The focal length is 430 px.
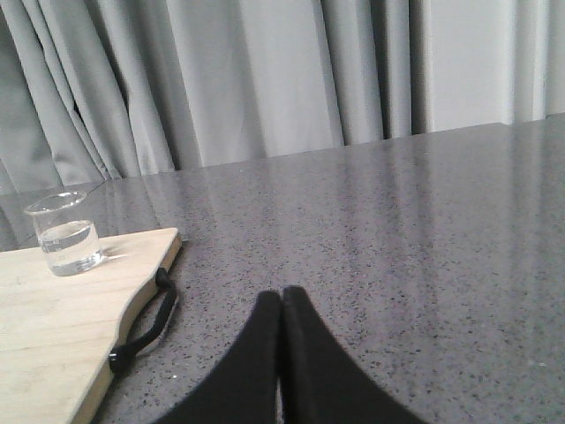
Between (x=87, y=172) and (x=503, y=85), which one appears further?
(x=87, y=172)

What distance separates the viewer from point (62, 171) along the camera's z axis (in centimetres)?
75.9

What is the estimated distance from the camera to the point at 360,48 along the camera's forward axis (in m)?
0.679

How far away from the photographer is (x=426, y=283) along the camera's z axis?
0.305 metres

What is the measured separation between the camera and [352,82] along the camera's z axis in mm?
704

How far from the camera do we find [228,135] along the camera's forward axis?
733mm

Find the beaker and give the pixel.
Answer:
[64, 233]

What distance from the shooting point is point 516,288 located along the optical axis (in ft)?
0.935

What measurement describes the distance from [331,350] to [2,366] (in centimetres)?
26.2

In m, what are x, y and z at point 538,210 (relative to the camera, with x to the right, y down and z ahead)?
(0.225, 0.007, 0.389)

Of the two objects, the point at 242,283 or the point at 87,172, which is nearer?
the point at 242,283

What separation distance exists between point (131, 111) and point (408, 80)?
456mm

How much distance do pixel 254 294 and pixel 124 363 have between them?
102mm

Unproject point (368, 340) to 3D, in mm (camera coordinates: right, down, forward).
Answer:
(49, 82, 259)

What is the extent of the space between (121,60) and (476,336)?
2.113ft

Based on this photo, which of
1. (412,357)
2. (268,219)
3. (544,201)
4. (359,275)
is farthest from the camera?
(268,219)

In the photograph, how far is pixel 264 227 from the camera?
1.476 ft

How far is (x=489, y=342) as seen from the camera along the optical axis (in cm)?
24.3
